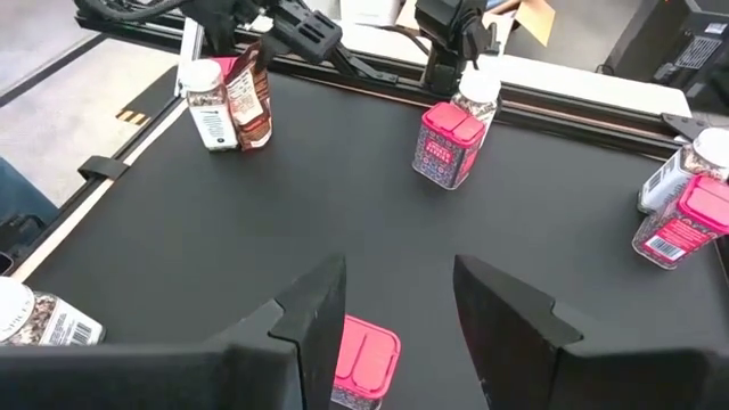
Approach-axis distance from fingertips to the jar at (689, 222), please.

Roughly 23.9 cm.

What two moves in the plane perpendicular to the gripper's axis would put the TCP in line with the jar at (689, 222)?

30.9 cm to the right, 8.6 cm down.

